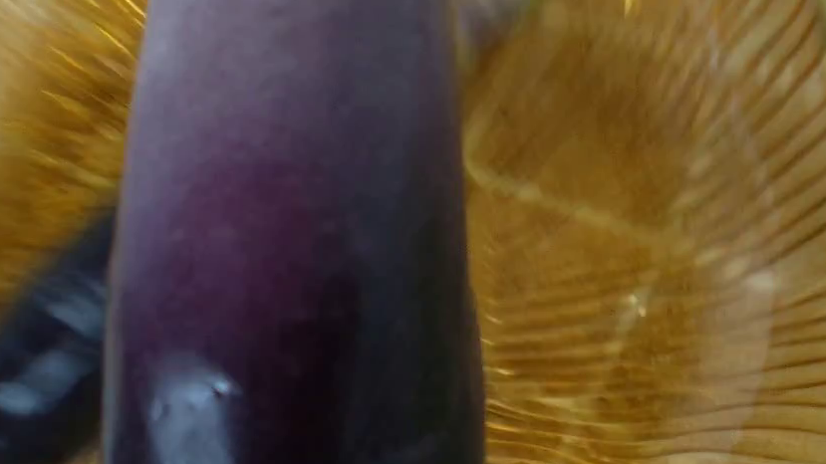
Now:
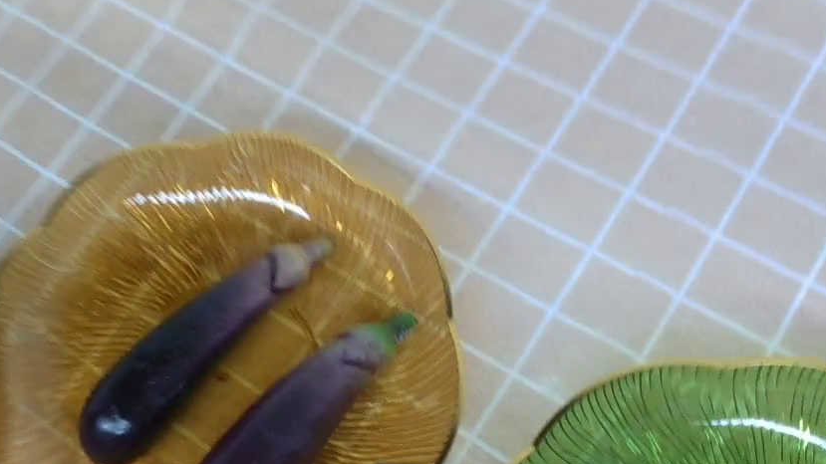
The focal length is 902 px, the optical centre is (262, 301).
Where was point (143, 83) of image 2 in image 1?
out of view
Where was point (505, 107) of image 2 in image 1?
out of view
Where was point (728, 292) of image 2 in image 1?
out of view
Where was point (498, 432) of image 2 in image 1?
out of view
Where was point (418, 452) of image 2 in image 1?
[784, 416]
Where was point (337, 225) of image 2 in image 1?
out of view
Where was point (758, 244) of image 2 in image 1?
out of view
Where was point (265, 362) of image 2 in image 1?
hidden
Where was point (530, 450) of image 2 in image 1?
out of view
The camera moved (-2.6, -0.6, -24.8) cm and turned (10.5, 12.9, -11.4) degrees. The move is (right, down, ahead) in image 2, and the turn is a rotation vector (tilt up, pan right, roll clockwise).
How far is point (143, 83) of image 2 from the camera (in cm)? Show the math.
Match in image 1: out of view, so can't triangulate
Estimated depth ~ 54.4 cm
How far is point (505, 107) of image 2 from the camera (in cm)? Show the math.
Match in image 1: out of view, so can't triangulate
Estimated depth ~ 50.1 cm
